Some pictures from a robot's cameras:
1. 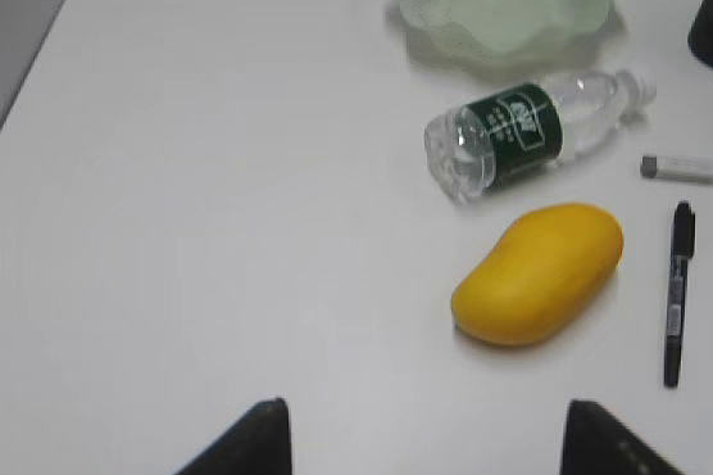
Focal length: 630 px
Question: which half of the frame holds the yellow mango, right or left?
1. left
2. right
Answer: 2

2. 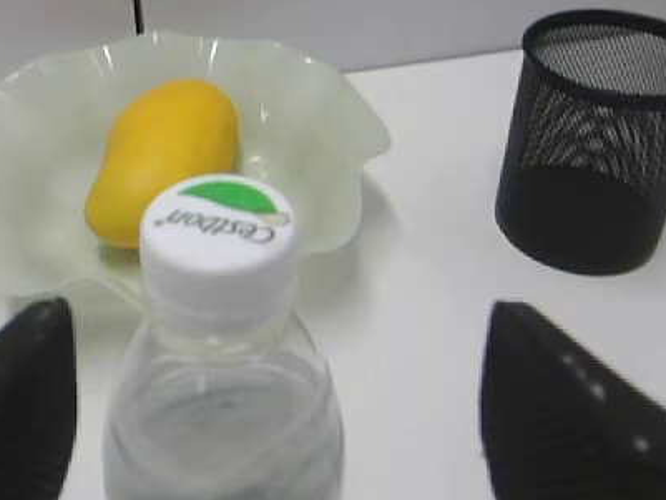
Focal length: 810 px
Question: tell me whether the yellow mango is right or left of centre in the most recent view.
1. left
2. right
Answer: 1

